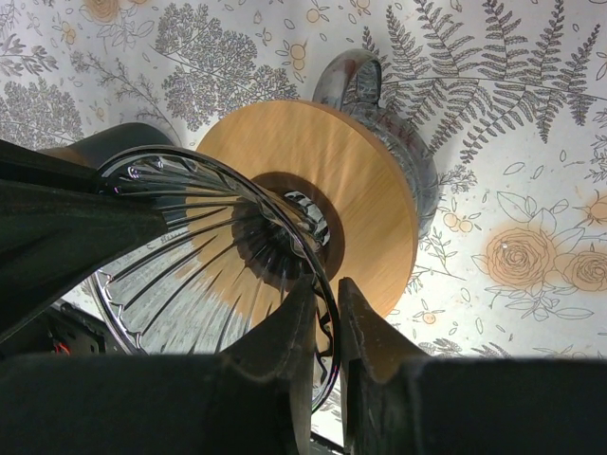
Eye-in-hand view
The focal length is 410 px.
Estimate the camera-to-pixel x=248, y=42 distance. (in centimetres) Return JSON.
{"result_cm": 29}
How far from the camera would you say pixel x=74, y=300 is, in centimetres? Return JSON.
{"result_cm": 50}
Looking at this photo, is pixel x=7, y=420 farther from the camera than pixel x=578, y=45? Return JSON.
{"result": false}
